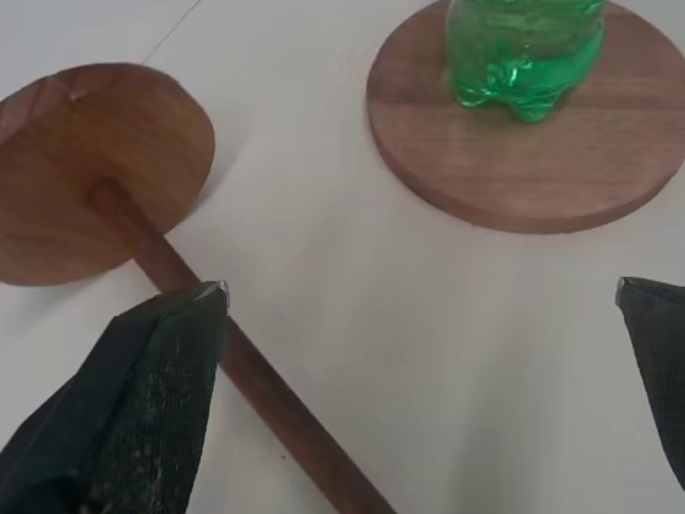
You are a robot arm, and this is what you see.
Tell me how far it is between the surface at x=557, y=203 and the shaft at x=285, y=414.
130 mm

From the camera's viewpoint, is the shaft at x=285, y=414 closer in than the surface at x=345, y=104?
yes

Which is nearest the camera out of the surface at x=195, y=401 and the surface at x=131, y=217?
the surface at x=195, y=401

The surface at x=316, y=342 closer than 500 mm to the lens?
yes

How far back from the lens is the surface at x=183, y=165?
216 mm

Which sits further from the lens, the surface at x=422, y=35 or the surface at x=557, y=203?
the surface at x=422, y=35

